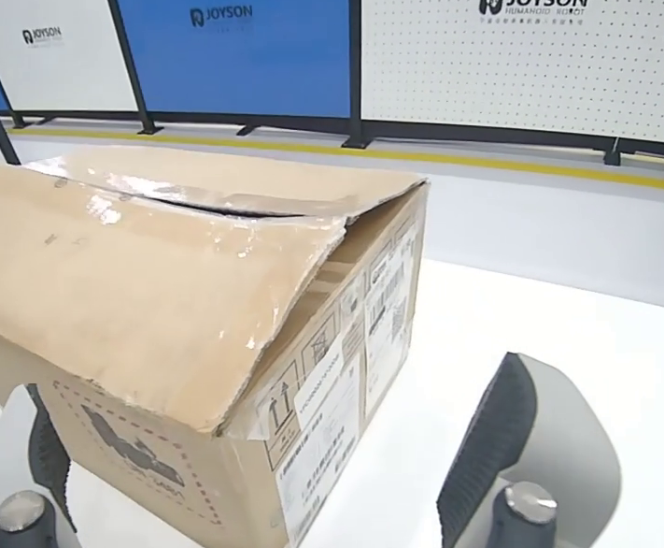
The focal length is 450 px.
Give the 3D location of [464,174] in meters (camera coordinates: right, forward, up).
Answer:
(0.593, 2.219, 0.426)

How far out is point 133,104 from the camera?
3.038 meters

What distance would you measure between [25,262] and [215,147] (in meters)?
2.575

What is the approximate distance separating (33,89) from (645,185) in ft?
12.445

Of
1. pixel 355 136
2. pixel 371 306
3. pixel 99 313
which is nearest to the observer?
pixel 99 313

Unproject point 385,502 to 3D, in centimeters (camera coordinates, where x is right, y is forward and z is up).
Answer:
(3.6, 30.3, -16.2)

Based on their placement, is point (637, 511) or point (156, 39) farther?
point (156, 39)

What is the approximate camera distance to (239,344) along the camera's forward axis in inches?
7.16

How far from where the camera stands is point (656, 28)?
192.1 cm

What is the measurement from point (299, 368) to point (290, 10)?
2.581 metres

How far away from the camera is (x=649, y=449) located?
0.333m

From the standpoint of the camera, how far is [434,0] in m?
2.169

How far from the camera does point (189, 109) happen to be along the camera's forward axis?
293.5cm

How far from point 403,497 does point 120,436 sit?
0.199m

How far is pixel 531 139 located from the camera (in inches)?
91.73

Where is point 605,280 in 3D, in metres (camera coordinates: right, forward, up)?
(0.877, 1.551, -0.034)

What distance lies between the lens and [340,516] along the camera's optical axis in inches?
11.62

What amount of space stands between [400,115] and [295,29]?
68.7 centimetres

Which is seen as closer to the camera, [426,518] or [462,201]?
[426,518]

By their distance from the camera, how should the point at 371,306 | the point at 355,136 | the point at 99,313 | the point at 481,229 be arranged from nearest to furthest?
the point at 99,313, the point at 371,306, the point at 481,229, the point at 355,136

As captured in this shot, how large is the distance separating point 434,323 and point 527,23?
2.084m

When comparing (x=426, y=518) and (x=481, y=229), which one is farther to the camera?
(x=481, y=229)

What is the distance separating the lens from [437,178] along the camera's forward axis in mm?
2210
